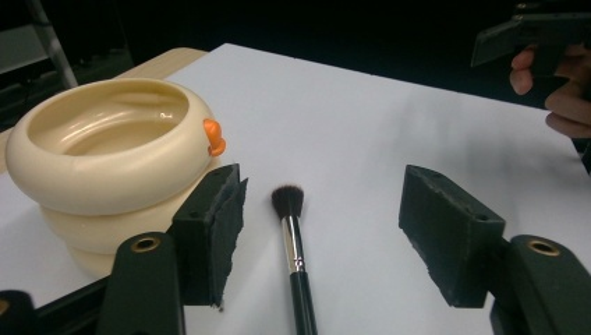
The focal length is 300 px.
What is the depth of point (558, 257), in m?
0.06
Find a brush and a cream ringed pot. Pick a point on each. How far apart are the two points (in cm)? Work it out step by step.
Brush: pixel (287, 194), depth ≈ 23.8 cm
Cream ringed pot: pixel (124, 180), depth ≈ 13.7 cm
Offset in the image plane ≈ 7.3 cm
Depth offset = 23.8 - 13.7 = 10.1 cm
Straight-line distance = √(offset in the image plane² + depth offset²) = √(7.3² + 10.1²) = 12.5 cm
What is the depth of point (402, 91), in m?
0.42
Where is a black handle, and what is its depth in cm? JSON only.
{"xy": [298, 277], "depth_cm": 19.2}
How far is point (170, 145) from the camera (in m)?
0.15
